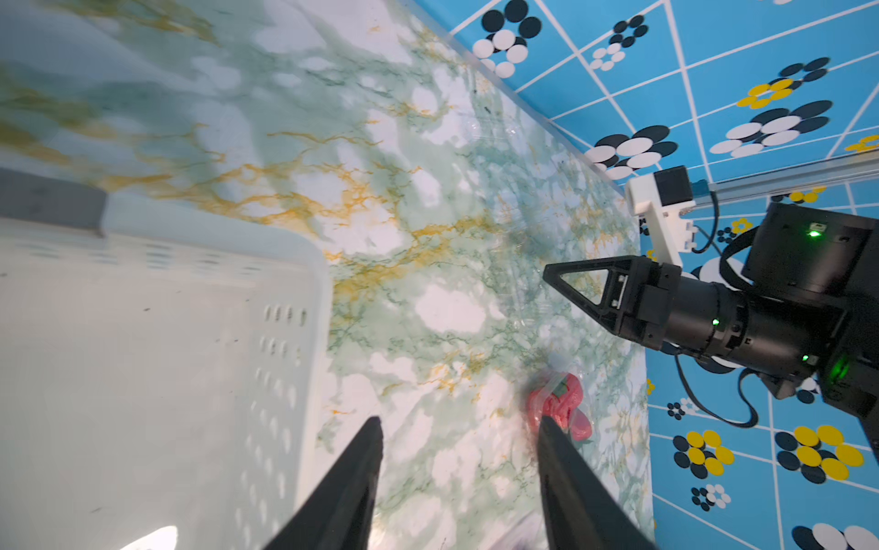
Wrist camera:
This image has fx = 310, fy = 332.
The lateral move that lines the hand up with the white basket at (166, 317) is 14.5 cm left.
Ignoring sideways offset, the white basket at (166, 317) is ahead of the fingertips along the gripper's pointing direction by 6.4 cm.
